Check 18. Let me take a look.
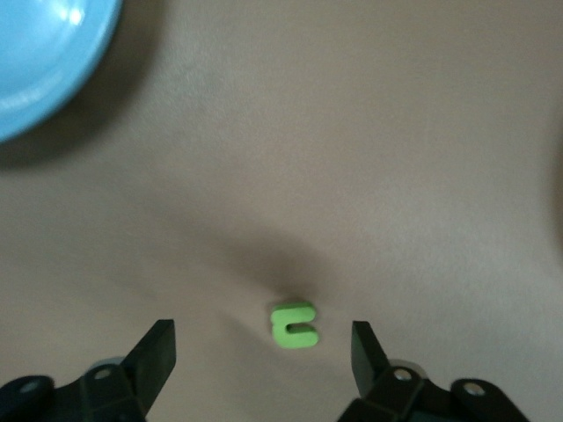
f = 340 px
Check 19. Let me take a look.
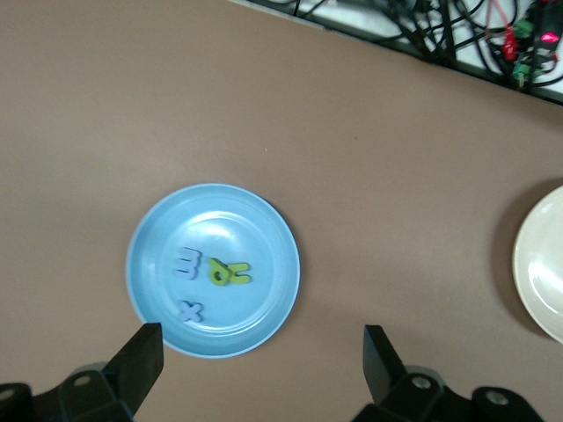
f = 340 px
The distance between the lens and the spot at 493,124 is forty-one centimetres.
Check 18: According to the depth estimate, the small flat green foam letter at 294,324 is nineteen centimetres from the camera.
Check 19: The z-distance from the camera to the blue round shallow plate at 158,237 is forty centimetres.
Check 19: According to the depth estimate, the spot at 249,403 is forty-one centimetres from the camera.
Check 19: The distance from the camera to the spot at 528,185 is forty-one centimetres.
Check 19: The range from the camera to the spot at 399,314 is forty-one centimetres.
